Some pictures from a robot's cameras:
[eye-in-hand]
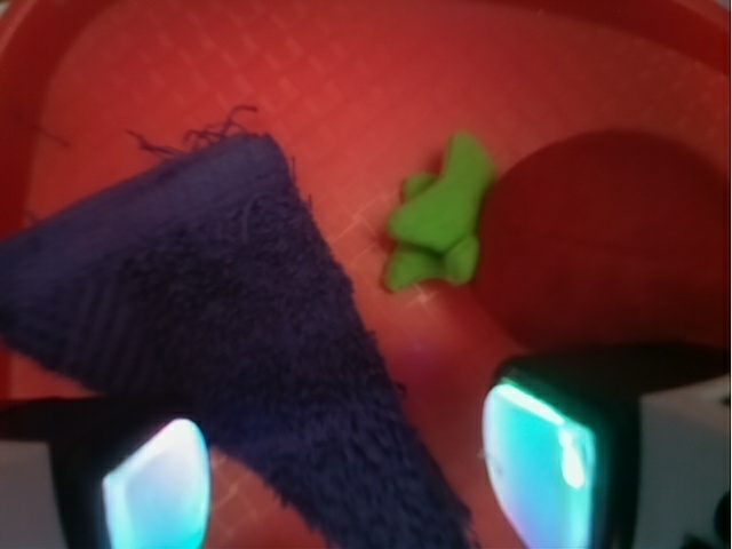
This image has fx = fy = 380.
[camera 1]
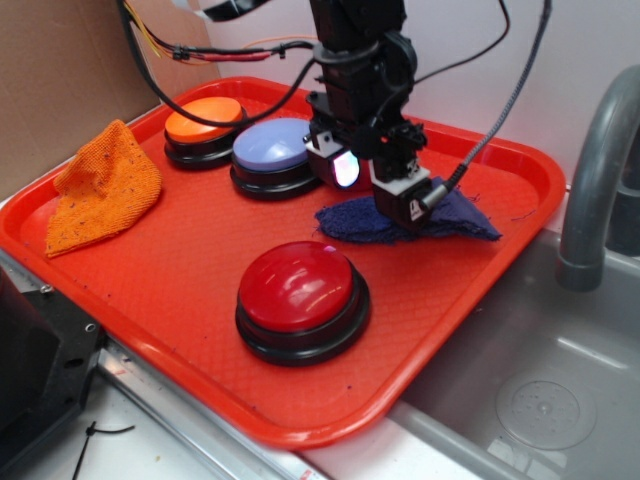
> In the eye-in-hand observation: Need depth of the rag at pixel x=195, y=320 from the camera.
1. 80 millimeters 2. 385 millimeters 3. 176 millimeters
1
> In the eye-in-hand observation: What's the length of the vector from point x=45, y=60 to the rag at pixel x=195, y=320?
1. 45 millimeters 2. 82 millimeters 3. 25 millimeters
2
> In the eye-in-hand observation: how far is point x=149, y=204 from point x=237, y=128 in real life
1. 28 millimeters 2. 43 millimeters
1
